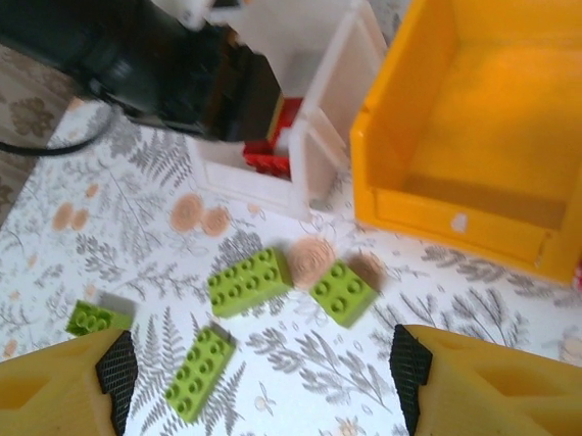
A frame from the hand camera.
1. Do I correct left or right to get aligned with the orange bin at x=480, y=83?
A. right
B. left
A
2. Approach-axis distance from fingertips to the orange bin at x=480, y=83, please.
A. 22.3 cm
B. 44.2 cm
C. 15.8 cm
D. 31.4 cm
A
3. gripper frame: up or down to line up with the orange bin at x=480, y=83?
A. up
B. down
A
